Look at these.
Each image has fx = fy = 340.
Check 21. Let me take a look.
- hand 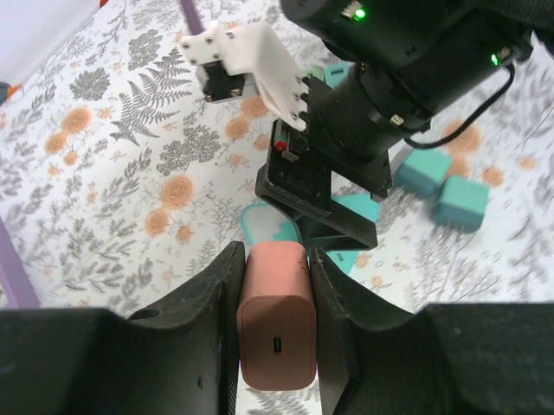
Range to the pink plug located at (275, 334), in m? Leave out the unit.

0.106

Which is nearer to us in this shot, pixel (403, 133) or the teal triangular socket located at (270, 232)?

pixel (403, 133)

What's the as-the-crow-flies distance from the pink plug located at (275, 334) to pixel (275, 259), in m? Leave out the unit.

0.027

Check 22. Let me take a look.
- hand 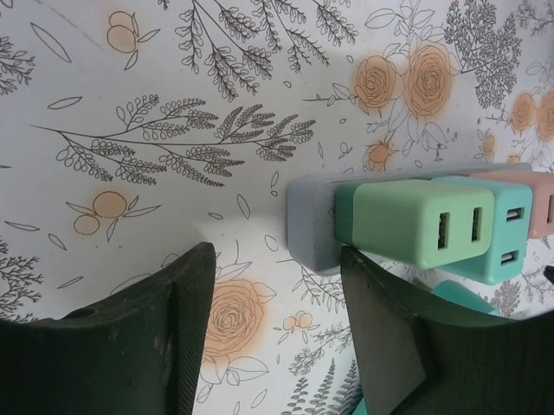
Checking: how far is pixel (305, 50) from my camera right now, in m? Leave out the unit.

0.154

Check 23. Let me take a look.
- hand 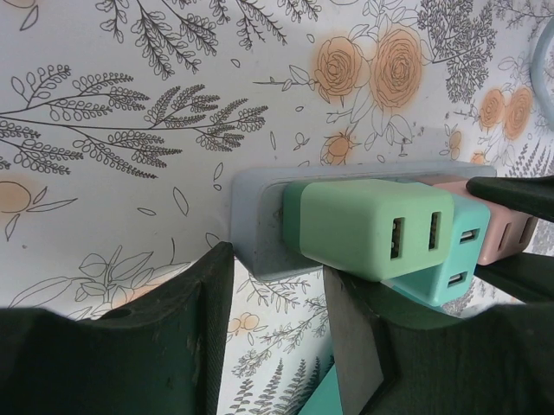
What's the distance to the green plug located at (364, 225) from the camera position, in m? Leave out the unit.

0.095

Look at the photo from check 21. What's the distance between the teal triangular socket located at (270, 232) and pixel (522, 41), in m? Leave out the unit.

0.225

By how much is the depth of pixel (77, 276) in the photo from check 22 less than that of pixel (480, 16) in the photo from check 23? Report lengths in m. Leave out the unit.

0.072

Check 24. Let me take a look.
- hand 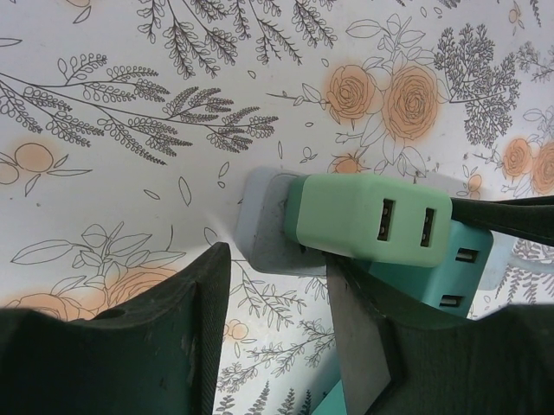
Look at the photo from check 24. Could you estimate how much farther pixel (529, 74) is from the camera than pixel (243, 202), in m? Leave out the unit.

0.066

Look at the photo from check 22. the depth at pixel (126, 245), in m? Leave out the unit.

0.136

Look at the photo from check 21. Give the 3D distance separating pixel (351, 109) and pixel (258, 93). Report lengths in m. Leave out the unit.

0.058

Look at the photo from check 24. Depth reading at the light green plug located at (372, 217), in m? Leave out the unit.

0.098

